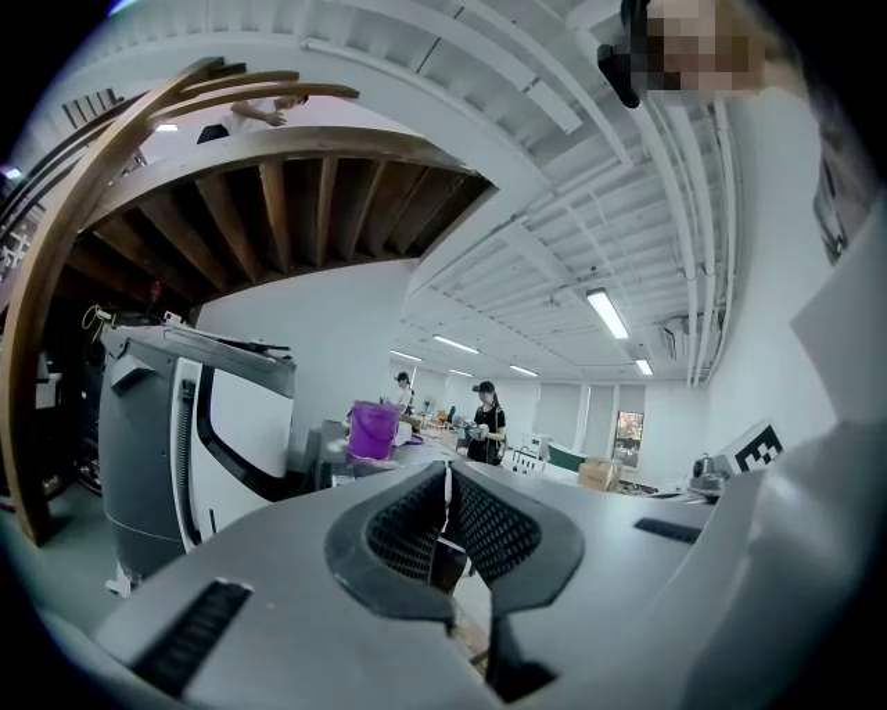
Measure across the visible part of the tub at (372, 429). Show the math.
True size ≈ 15.1 cm
Edge pixels: (350, 429), (397, 432)
Apparent size = √((397 - 350)² + (432 - 429)²) = 47 px
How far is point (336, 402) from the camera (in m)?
1.76
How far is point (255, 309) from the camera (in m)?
1.37
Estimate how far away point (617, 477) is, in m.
3.45
